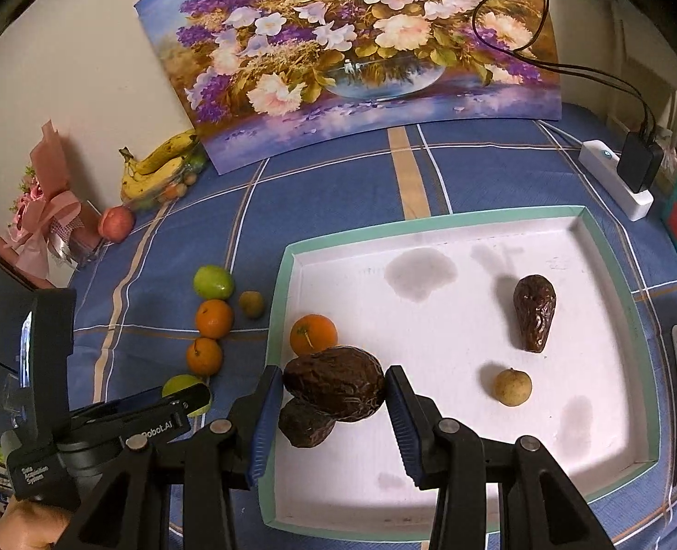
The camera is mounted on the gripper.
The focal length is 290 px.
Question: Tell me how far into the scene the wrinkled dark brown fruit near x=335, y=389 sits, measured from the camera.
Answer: 10.2 centimetres.

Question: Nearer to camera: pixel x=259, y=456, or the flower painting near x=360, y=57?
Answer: Pixel x=259, y=456.

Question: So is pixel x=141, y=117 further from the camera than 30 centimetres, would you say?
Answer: Yes.

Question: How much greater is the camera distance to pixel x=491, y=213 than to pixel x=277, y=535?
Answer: 7.1 centimetres.

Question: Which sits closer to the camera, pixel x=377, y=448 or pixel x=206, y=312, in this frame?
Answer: Pixel x=377, y=448.

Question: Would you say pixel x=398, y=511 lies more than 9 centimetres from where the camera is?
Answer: Yes.

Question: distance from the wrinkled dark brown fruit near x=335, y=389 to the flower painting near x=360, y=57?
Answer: 39.6 centimetres.

